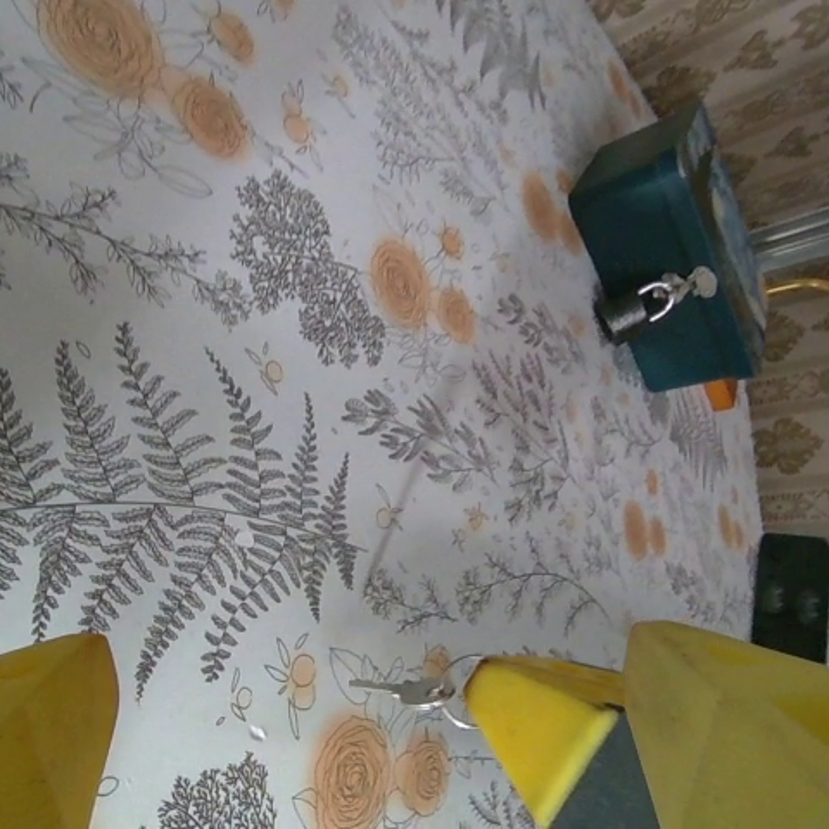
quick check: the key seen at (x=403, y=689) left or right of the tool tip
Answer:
right
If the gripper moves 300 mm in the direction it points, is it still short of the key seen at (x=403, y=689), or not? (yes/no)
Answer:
no
